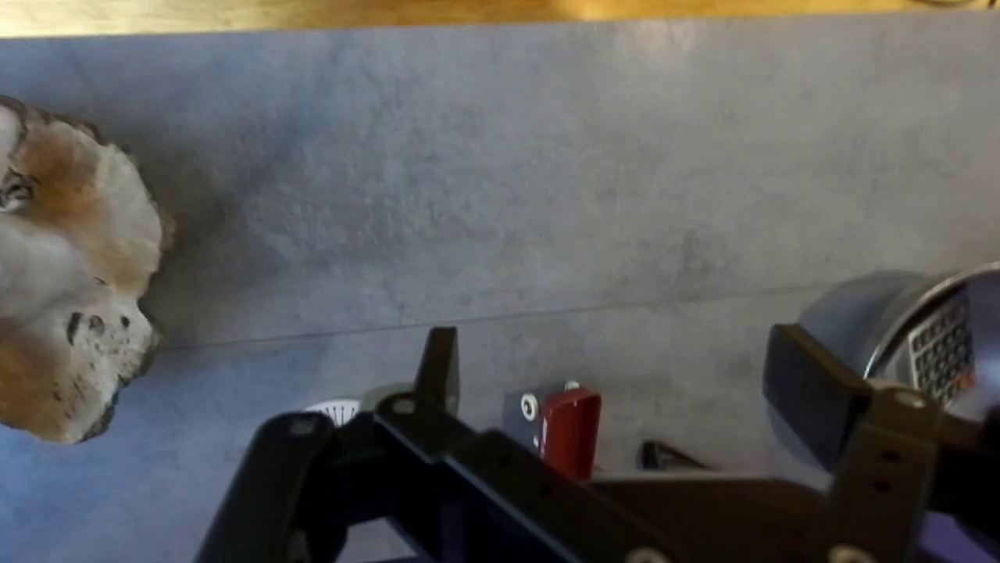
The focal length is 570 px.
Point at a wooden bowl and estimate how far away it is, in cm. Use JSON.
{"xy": [98, 227], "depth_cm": 38.3}
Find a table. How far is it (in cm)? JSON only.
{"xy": [508, 195], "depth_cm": 44.3}
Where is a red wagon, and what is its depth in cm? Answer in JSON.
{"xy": [570, 435], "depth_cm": 45.1}
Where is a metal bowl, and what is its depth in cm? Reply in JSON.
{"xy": [898, 324], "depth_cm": 45.6}
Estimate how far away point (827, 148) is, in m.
0.462
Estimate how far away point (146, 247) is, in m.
0.372
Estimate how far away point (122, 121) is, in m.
0.393
